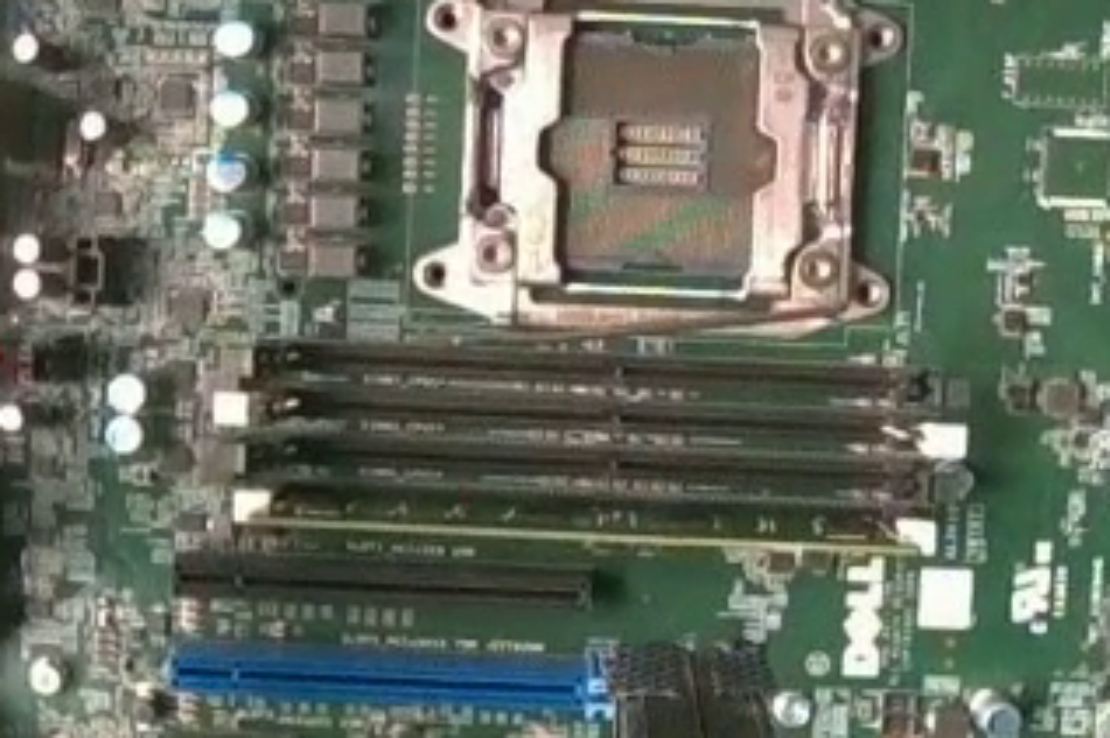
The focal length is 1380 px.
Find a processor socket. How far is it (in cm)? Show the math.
Position in the image: (663, 127)
Endpoints: (467, 150), (852, 161)
Apparent size = sqrt((852 - 467)^2 + (161 - 150)^2) = 385 px
Real size: about 8.4 cm
Depth = focal length * real size / apparent size = 1380 * 8.4 / 385 = 30.1 cm
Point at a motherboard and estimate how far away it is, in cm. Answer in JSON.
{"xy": [583, 229], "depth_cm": 30.1}
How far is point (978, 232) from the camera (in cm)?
30.6
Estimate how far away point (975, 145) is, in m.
0.305
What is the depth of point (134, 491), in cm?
30.5
